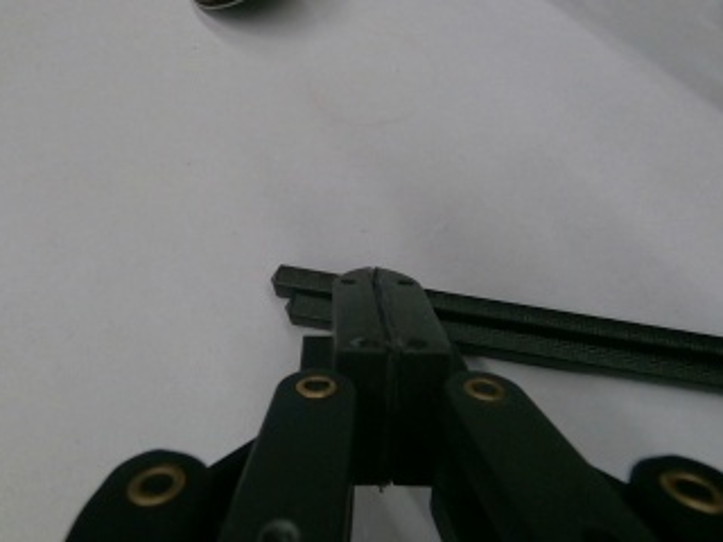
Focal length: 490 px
The vector from the spot at (32, 118) to the black chopsticks at pixel (615, 339) has a length of 174 mm.
The distance between the camera and the spot at (507, 267) comes out to 122 mm.
Between the black chopsticks at pixel (615, 339) and the spot at (208, 64), the more distant from the lens is the spot at (208, 64).
